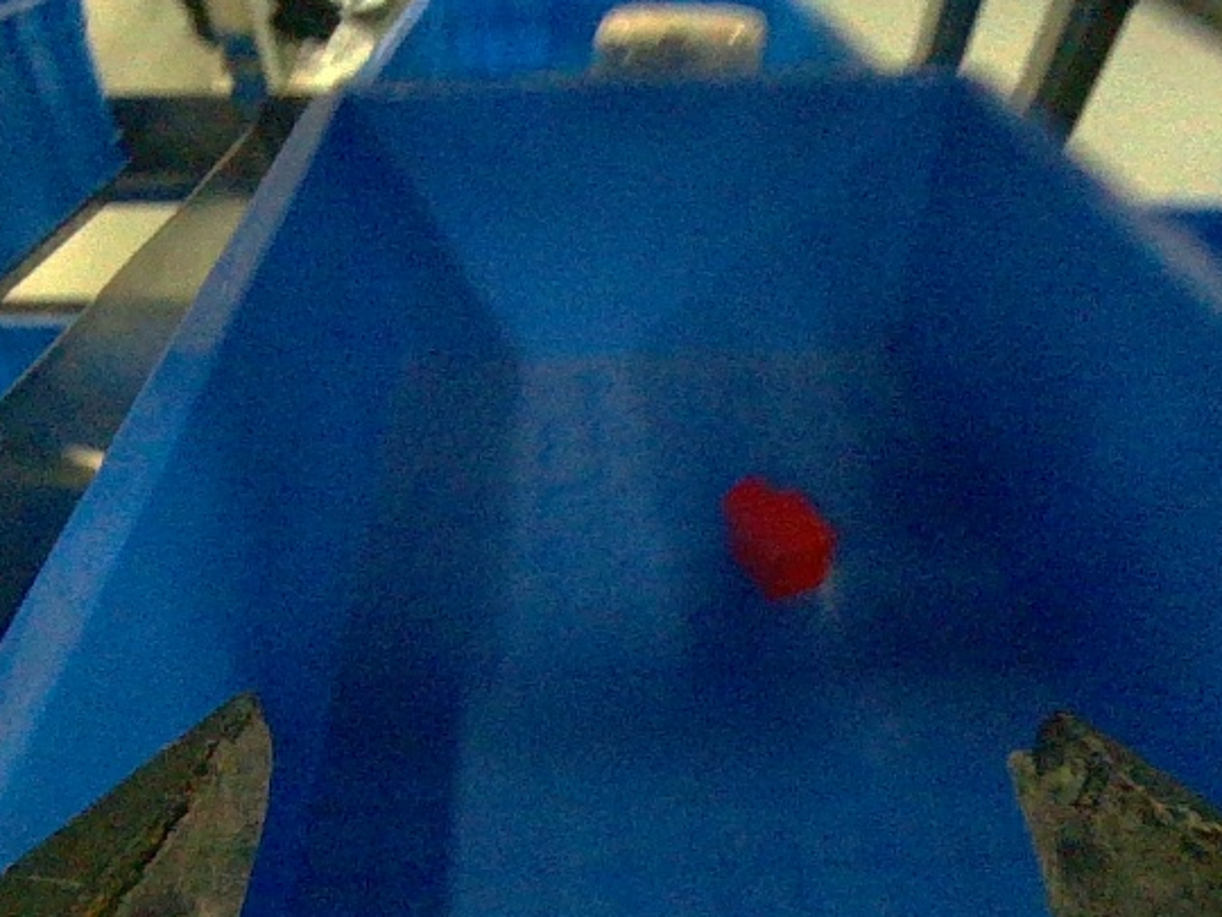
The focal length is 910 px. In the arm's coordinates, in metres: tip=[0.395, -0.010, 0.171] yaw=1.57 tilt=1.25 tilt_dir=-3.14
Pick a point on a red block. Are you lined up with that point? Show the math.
Red block: pixel (779, 537)
Where the gripper would land if lowered straight down: below the image
Error right in the image ≈ 0.083 m
Error up in the image ≈ 0.226 m
Image right, in the arm's axes = (cos(yaw), sin(yaw)) = (cos(1.57), sin(1.57)) = (0.001, 1.000)
Image up, in the arm's axes = (-sin(yaw), cos(yaw)) = (-1.000, 0.001)
Move = error right × image right + error up × image up = 0.083 × (0.001, 1.000) + 0.226 × (-1.000, 0.001) = (-0.226, 0.083) m
Target = tip + move = (0.395, -0.010) + (-0.226, 0.083) = (0.169, 0.073) m
Length of the move = √((-0.226)² + 0.083²) = 0.241 m
Lined up (within 0.02 m)? 0.241 ≥ 0.02, so no
